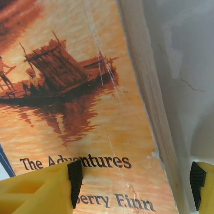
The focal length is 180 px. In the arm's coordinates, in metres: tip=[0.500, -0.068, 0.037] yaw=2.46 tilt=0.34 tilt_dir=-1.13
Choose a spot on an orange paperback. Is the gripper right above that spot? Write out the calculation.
Orange paperback: pixel (72, 111)
Going straight down, the gripper lands at: (136, 169)
Gap right in the picture: about -0.029 m
Gap up in the picture: about 0.033 m
Picture right, in the arm's axes = (cos(yaw), sin(yaw)) = (cos(2.46), sin(2.46)) = (-0.777, 0.630)
Picture up, in the arm's axes = (-sin(yaw), cos(yaw)) = (-0.630, -0.777)
Move = gap right * picture right + gap up * picture up = -0.029 * (-0.777, 0.630) + 0.033 * (-0.630, -0.777) = (0.002, -0.044) m
New position = tip + move = (0.500, -0.068) + (0.002, -0.044) = (0.502, -0.112) m
Length of the move = sqrt(0.002^2 + (-0.044)^2) = 0.044 m
Lined up (within 0.02 m)? 0.044 >= 0.02, so no
